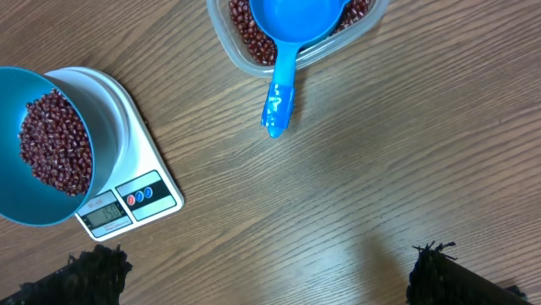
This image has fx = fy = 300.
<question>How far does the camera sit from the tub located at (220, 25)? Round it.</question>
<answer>28 centimeters</answer>
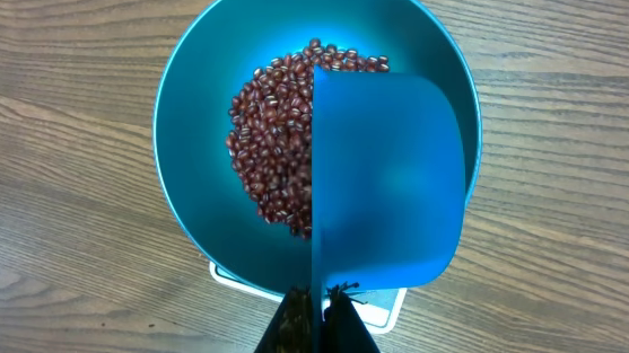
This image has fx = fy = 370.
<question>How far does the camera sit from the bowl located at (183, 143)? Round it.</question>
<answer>21 centimeters</answer>
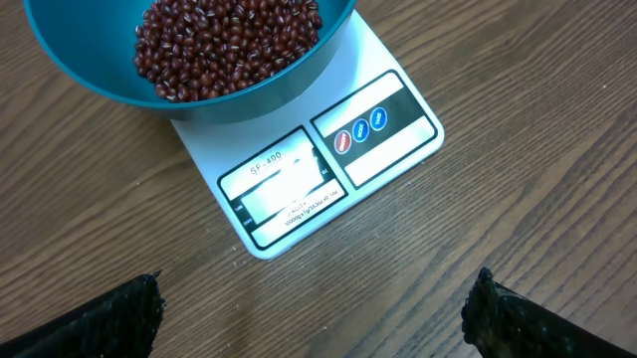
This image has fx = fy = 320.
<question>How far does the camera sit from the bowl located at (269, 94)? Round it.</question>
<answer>15 centimeters</answer>
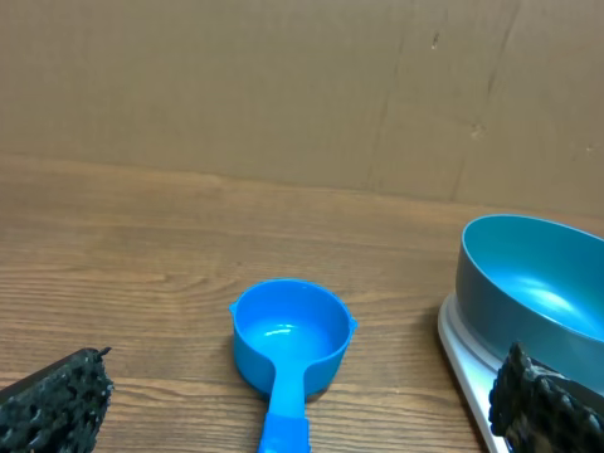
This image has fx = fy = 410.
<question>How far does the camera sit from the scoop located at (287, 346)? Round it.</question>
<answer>33 centimeters</answer>
